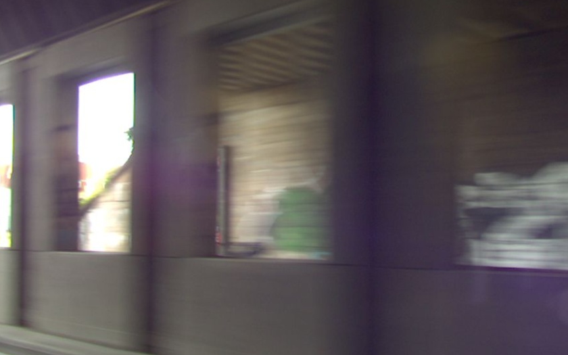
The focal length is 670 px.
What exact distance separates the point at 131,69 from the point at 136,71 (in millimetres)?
158

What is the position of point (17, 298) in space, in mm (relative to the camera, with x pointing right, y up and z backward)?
(-3815, -1701, -9879)

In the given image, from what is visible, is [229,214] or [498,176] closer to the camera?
[498,176]

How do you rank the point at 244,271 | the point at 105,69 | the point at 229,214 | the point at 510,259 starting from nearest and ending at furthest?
the point at 510,259
the point at 244,271
the point at 229,214
the point at 105,69

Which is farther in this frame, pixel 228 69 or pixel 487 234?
pixel 228 69

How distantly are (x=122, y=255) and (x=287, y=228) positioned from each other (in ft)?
12.2

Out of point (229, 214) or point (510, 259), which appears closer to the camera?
point (510, 259)

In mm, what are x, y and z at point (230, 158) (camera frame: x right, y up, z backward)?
(-569, 192, -7424)

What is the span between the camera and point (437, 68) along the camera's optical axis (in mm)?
5033

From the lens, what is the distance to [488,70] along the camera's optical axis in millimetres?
5189

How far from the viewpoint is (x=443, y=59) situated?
499 cm

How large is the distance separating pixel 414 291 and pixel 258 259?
5.89 ft

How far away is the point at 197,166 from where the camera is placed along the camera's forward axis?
23.1 ft

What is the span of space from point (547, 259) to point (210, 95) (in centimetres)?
394

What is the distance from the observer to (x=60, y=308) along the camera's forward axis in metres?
8.87

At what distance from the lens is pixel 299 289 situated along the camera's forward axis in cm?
591

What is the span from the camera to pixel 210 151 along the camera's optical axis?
7.18 meters

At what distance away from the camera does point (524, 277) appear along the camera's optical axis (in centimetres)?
447

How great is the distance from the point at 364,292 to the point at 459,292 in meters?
1.00

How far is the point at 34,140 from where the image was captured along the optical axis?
32.2 feet

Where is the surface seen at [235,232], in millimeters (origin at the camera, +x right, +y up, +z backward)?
(-519, -592, -7373)

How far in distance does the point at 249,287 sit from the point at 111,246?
302 cm

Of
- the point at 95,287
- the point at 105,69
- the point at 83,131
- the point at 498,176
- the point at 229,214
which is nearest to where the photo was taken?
the point at 498,176
